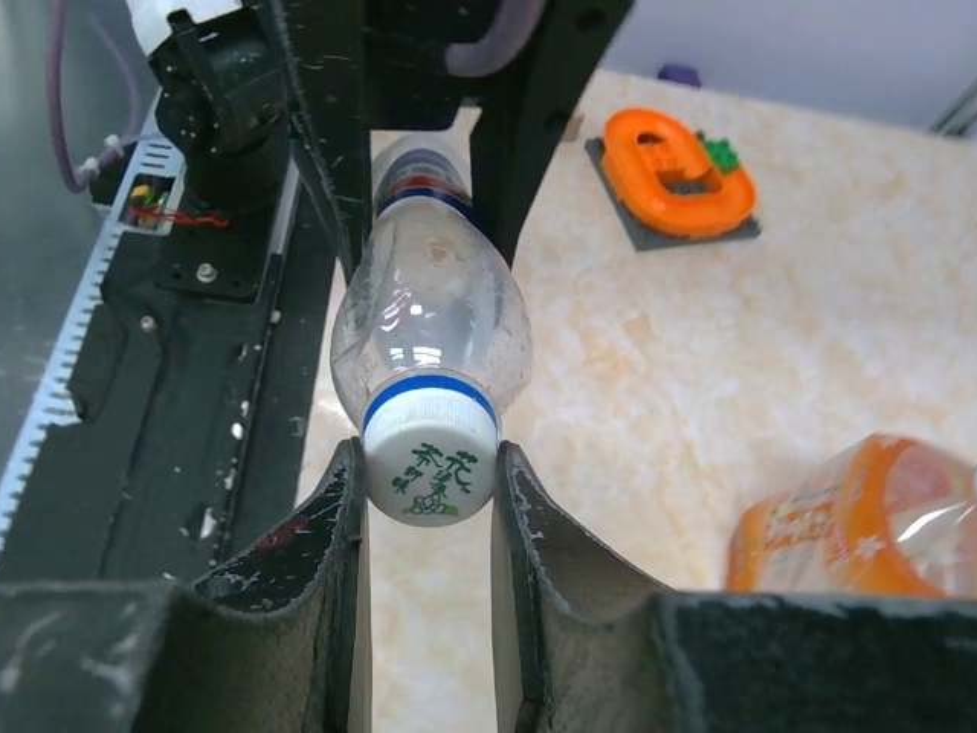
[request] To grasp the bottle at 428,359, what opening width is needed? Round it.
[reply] Approx. 6 centimetres.
